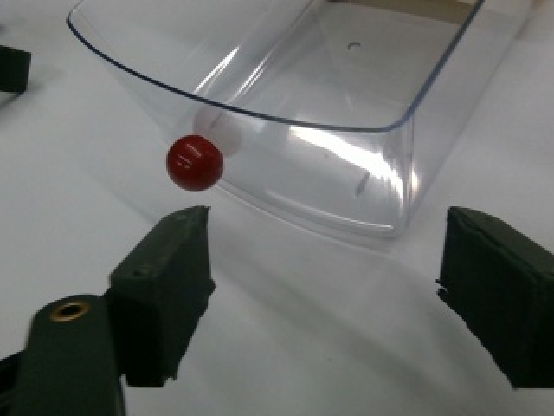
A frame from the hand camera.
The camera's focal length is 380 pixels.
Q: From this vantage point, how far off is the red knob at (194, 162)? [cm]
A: I'd say 11.2 centimetres.
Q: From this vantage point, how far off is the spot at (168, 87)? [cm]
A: I'd say 19.5 centimetres.
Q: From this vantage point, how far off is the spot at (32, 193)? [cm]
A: I'd say 17.6 centimetres.
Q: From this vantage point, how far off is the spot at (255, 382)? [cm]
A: I'd say 11.0 centimetres.
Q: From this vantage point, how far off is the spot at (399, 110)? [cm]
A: I'd say 15.8 centimetres.
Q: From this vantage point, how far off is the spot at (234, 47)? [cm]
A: I'd say 21.0 centimetres.
